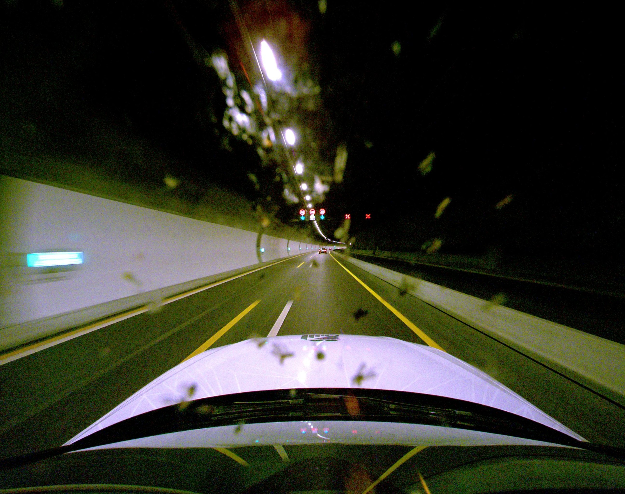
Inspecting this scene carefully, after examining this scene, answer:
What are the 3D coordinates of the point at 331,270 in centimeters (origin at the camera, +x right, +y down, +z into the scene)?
(94, 157, 1478)

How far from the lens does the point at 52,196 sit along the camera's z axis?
553 centimetres

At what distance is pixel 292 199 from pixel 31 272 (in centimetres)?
2121

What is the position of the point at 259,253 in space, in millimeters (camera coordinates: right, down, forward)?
(-5984, 814, 24529)

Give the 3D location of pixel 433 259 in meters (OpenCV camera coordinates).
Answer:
(10.52, 1.20, 21.17)

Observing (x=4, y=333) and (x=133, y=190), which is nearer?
(x=4, y=333)

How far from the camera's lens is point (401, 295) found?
7.10 metres

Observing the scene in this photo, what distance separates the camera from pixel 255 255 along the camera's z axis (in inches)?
903

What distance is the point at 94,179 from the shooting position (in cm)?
635

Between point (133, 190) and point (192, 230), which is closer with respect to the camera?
point (133, 190)

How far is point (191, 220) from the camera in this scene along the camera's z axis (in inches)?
451

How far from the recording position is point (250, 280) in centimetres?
1133

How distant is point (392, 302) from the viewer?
6314mm

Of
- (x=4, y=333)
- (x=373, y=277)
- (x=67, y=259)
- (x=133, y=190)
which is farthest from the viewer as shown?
(x=373, y=277)

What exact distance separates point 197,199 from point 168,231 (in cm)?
206

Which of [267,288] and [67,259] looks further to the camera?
[267,288]

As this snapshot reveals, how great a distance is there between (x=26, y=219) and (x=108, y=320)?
112 inches

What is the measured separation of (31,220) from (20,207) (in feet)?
1.11

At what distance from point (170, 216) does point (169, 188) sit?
129 cm

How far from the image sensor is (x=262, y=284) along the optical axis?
9919 mm

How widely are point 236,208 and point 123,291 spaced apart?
9.25 m

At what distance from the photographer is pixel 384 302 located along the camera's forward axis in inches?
249

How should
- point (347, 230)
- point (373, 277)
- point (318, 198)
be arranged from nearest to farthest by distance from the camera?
1. point (373, 277)
2. point (318, 198)
3. point (347, 230)
